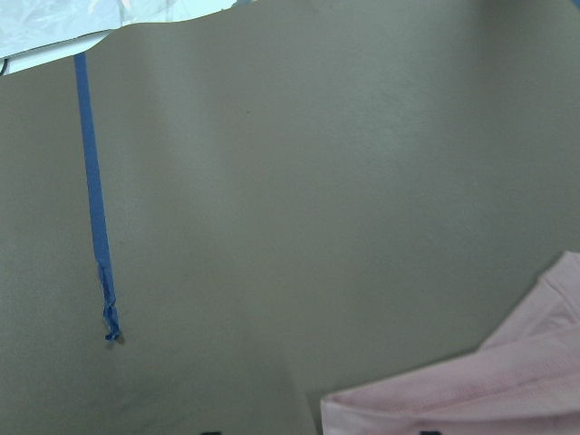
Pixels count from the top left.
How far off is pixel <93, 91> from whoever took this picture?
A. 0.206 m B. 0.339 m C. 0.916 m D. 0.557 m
B.
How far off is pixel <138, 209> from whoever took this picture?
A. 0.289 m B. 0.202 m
A.
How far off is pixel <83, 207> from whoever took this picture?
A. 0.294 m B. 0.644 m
A.
